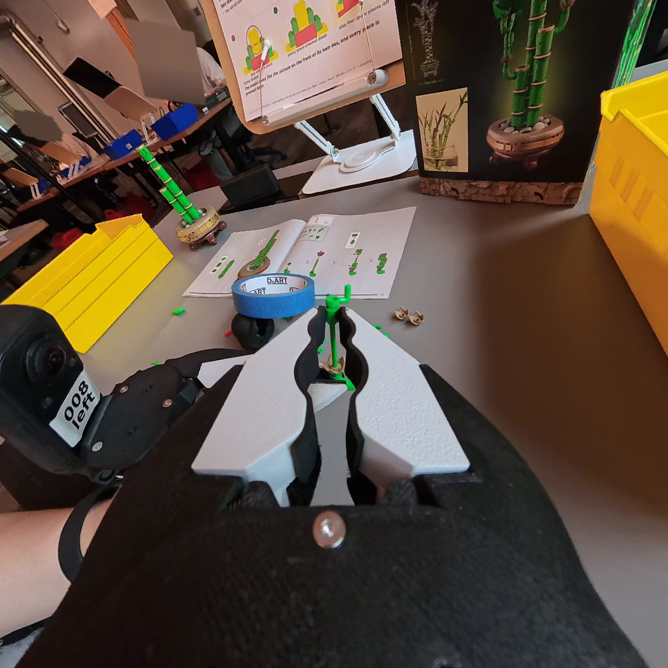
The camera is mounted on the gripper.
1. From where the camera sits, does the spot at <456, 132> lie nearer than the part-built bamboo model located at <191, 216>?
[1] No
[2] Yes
[2] Yes
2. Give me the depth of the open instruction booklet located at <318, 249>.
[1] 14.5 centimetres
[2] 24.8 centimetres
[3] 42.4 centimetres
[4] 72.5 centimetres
[3] 42.4 centimetres
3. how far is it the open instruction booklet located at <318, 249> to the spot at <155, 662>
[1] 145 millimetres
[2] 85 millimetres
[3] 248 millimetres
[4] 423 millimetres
[4] 423 millimetres
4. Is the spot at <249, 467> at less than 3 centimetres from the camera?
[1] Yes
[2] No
[2] No
